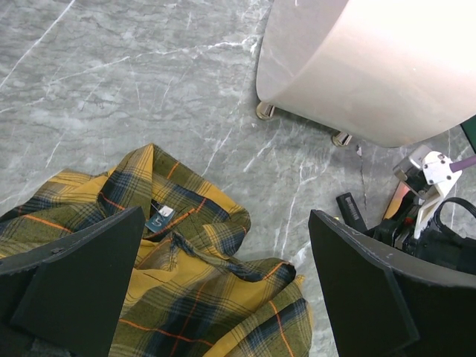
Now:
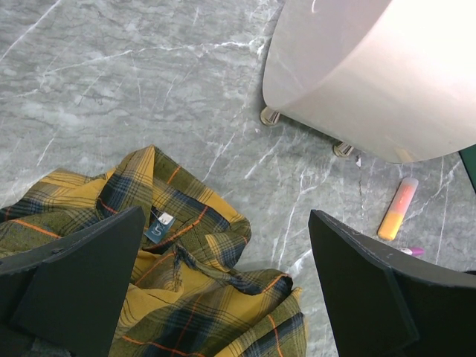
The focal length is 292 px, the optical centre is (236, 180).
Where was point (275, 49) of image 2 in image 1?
[268, 46]
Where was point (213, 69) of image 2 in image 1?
[208, 69]
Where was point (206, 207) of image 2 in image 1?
[204, 199]
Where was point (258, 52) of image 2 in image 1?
[251, 50]
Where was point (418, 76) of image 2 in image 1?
[395, 55]
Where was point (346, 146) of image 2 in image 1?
[344, 136]
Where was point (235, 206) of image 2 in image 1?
[234, 198]
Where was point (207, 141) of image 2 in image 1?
[205, 138]
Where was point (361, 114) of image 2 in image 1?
[347, 98]
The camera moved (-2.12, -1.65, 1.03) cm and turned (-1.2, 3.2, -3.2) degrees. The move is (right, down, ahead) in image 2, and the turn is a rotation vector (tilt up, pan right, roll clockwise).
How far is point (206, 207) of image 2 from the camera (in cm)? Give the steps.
In image 1: (204, 199)
Lens distortion: small
With the camera's turn undone = (204, 199) rotated by (1.2, -3.2, 3.2) degrees = (187, 191)
Disparity in x = 187 − 206 = -19 px
Pixels from centre = 187 − 236 = -49 px
Depth = (focal length × move right − pixels from centre × move ahead) ÷ disparity = (292 × (-2.12) − (-49) × 1.03) ÷ (-19) = (-619.04 − (-50.47)) ÷ (-19) = -568.57 ÷ (-19) = 29.9 cm
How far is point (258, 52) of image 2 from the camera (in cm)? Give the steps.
In image 1: (251, 50)
Lens distortion: small
With the camera's turn undone = (251, 50) rotated by (1.2, -3.2, 3.2) degrees = (242, 43)
Disparity in x = 242 − 258 = -16 px
Pixels from centre = 242 − 236 = 6 px
Depth = (focal length × move right − pixels from centre × move ahead) ÷ disparity = (292 × (-2.12) − 6 × 1.03) ÷ (-16) = (-619.04 − 6.18) ÷ (-16) = -625.22 ÷ (-16) = 39.1 cm
